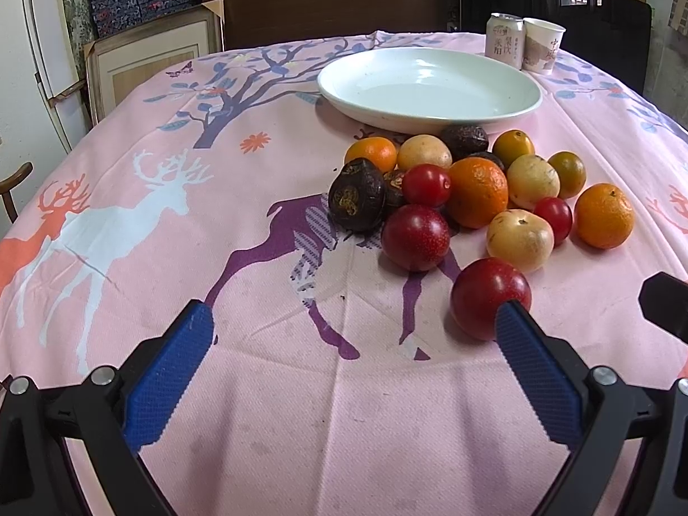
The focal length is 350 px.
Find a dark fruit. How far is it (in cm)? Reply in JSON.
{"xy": [416, 231], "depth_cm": 18.4}
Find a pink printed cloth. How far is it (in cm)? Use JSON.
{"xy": [341, 416], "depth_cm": 13.6}
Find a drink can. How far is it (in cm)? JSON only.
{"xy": [503, 28], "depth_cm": 44.8}
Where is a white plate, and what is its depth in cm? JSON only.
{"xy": [397, 90], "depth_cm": 41.1}
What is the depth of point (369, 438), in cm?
12.7
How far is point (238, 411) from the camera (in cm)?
13.7
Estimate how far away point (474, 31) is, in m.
1.08
